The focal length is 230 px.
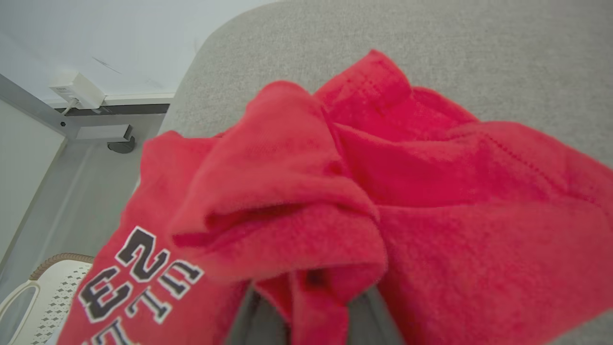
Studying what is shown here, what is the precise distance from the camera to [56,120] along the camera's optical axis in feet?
2.108

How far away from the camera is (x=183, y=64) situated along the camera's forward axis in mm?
547

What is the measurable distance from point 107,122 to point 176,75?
346 millimetres

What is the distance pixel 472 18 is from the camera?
153 mm

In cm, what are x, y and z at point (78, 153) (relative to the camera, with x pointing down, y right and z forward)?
(-9.4, -68.9, 67.8)

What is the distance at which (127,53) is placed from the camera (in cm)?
53.1

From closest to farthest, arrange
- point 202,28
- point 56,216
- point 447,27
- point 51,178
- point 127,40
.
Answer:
1. point 447,27
2. point 202,28
3. point 127,40
4. point 56,216
5. point 51,178

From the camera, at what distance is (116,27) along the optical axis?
0.463 metres

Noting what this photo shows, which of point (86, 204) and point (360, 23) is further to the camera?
point (86, 204)

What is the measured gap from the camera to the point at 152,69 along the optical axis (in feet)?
1.883

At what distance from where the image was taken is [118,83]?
2.069 feet

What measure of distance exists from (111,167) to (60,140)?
20.7cm

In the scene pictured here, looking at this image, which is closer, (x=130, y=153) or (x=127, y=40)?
(x=127, y=40)

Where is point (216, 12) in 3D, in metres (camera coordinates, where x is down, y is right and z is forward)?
(-0.312, -0.162, 0.411)

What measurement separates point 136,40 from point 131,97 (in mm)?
244

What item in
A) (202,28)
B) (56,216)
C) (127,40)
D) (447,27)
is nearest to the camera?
(447,27)

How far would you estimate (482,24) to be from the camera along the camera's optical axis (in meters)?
0.152

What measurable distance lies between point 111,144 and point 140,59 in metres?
0.283

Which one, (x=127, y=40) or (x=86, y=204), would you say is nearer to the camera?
(x=127, y=40)

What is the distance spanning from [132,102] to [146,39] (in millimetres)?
277

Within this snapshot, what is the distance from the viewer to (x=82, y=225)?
0.556 m

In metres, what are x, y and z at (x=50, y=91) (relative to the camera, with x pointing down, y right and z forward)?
(-0.264, -0.722, 0.614)

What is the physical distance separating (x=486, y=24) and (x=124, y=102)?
86.8 centimetres
